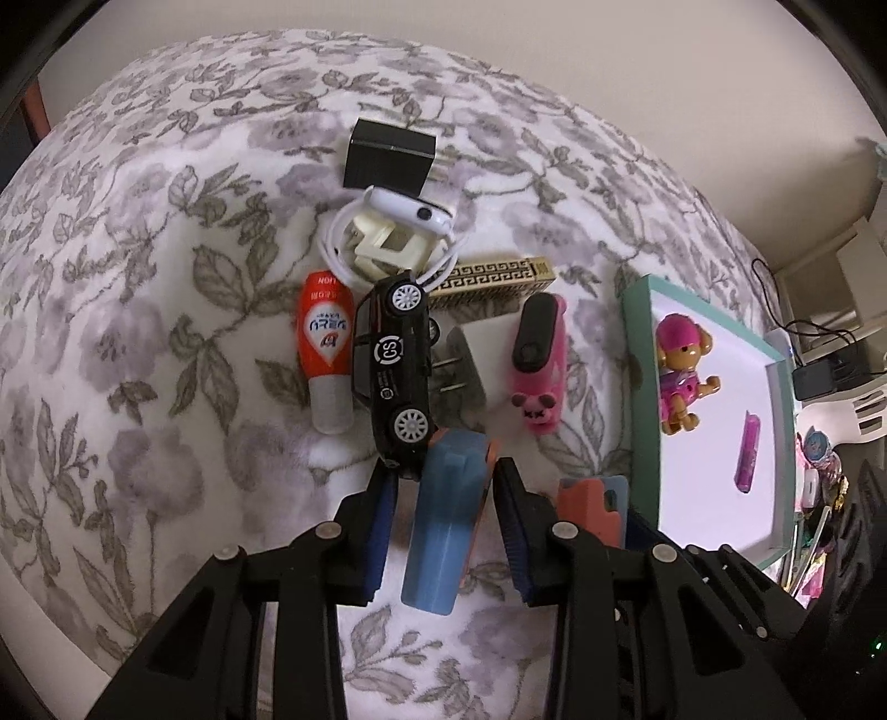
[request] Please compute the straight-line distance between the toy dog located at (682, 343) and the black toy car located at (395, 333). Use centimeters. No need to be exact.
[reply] About 18 centimetres.
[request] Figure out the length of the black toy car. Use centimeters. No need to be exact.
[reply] About 7 centimetres.
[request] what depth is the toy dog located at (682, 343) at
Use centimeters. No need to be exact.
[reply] About 18 centimetres.
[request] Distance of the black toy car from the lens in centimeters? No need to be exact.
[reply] About 11 centimetres.
